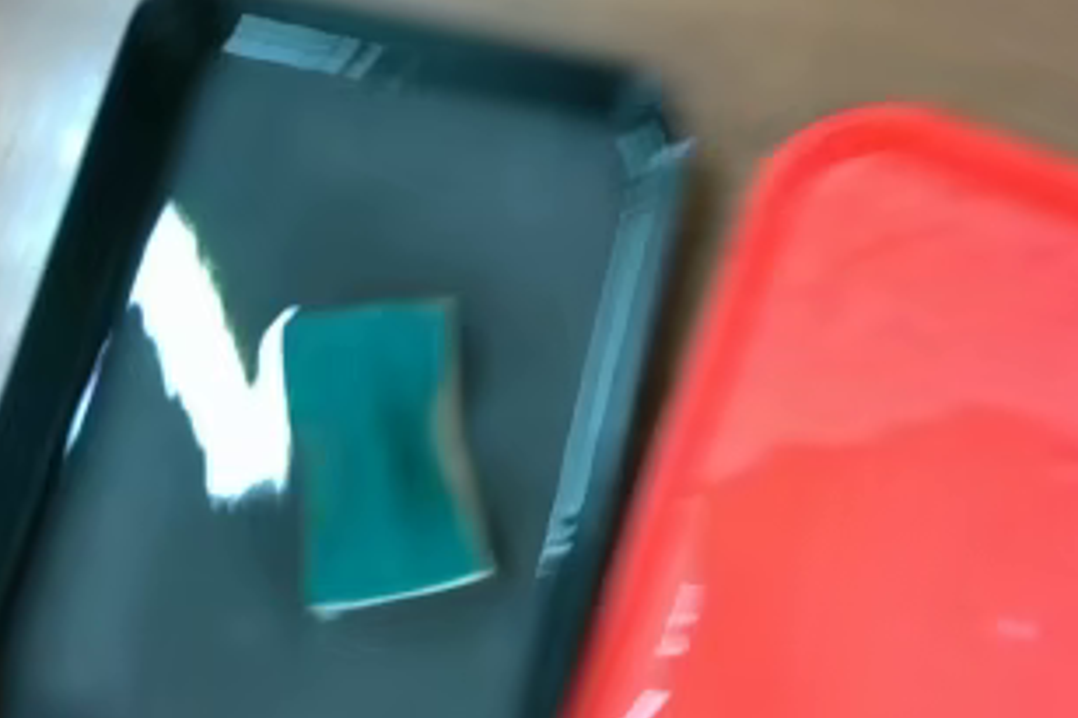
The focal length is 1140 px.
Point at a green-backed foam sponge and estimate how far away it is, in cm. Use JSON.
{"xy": [390, 492], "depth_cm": 34.8}
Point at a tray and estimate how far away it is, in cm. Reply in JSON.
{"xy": [390, 159], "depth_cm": 40.3}
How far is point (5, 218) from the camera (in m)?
0.402
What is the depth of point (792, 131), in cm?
40.5
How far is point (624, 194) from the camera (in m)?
0.398
